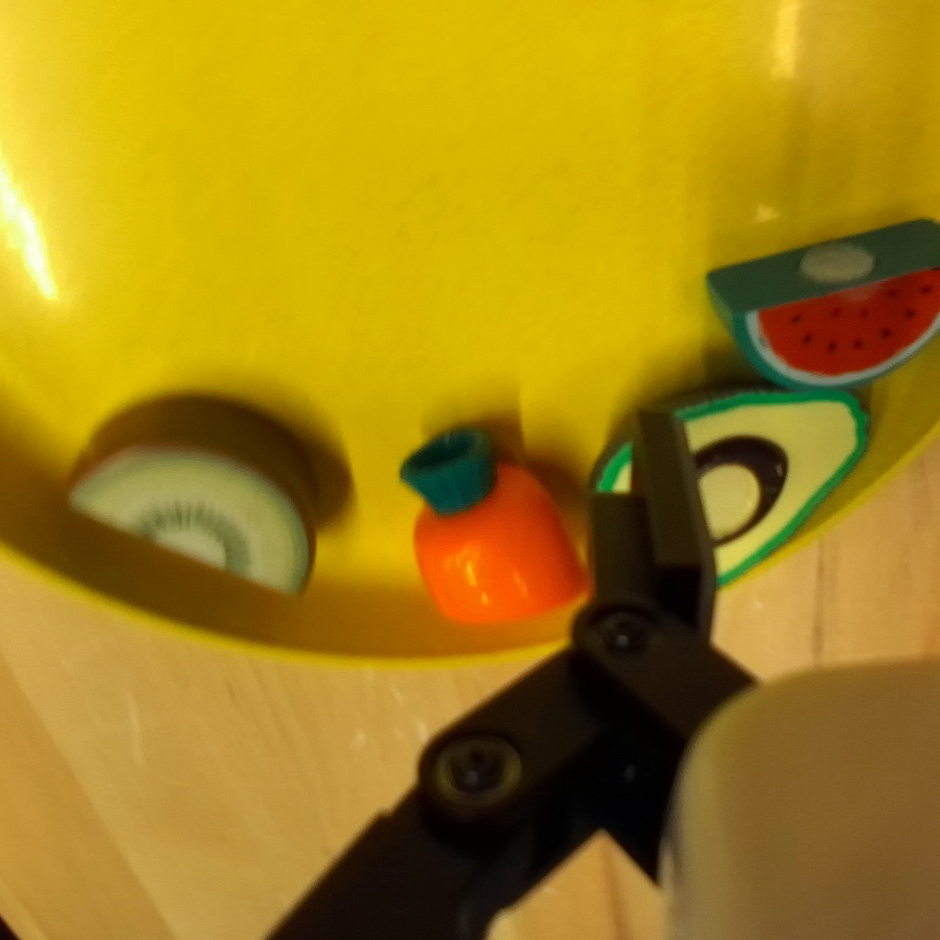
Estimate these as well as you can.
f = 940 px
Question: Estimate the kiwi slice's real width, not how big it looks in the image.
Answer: 4.5 cm.

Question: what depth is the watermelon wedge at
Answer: 19.3 cm.

